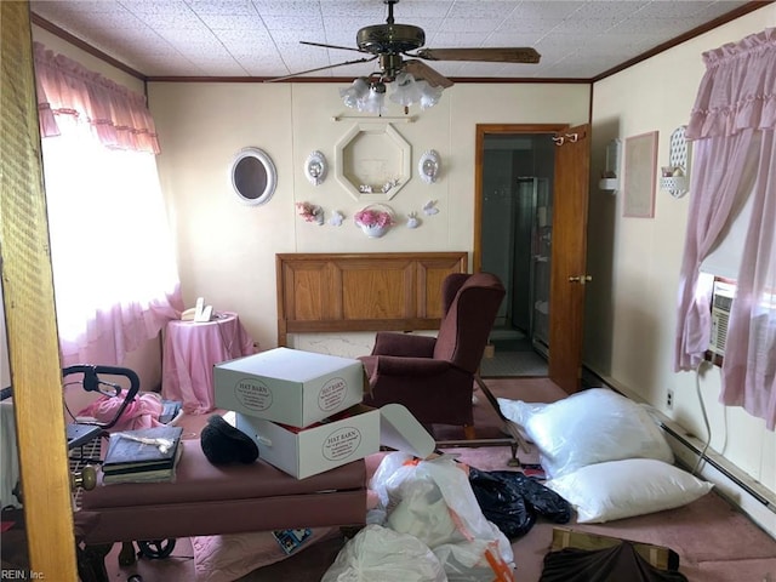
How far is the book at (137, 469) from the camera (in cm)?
185.1
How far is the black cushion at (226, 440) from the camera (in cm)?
196.2
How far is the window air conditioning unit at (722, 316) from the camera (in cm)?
273.6
